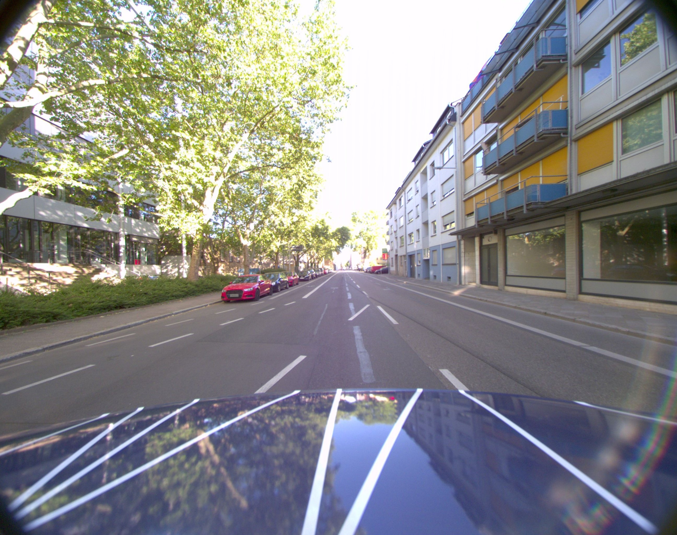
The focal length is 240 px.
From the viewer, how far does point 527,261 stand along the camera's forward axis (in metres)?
12.7

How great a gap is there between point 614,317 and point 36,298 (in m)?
18.4

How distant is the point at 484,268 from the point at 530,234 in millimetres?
4027

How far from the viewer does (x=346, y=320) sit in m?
7.69

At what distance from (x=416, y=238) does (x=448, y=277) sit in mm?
9430

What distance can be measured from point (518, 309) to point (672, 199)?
4.71m

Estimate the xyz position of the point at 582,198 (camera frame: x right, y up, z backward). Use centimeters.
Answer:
(774, 228, -759)

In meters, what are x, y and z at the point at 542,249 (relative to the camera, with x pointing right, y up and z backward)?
(10.86, 1.09, -12.76)

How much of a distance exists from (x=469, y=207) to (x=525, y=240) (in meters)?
4.59

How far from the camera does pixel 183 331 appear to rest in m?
7.06

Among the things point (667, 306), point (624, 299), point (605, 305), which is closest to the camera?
point (667, 306)

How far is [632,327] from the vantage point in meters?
5.86

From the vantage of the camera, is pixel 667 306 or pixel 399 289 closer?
pixel 667 306

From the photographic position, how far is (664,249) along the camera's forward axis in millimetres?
12700

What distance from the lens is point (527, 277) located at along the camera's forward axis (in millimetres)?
12797

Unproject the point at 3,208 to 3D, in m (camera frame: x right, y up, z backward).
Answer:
(-9.22, 1.69, -6.52)

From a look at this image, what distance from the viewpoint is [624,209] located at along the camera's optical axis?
24.3 feet

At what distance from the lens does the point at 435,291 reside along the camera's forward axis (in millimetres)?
16208

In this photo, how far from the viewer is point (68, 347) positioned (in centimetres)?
572

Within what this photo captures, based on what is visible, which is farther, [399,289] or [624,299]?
[399,289]

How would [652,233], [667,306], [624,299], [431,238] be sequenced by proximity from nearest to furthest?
[667,306] < [624,299] < [652,233] < [431,238]

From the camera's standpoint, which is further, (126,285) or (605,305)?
(126,285)

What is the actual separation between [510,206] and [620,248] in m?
8.16
